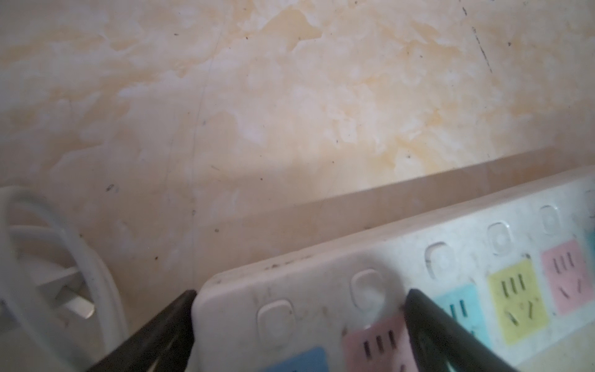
**Question:** If objects in the photo were listed from top to bottom, which of the white power strip at 496,254 or the blue socket block at 310,360 would come earlier?
**Answer:** The white power strip

**Question:** Rotate this picture by 180°. Which side is the blue socket block at 310,360 on relative to the white power strip at 496,254, left or right?
**Answer:** Right

**Question:** Which of the white power strip at 496,254 or the blue socket block at 310,360 has the larger y coordinate if y increases upward in the image?
**Answer:** The white power strip

**Question:** In this photo, which edge of the blue socket block at 310,360 faces toward the white power strip at 496,254: right or left?
**Answer:** Right

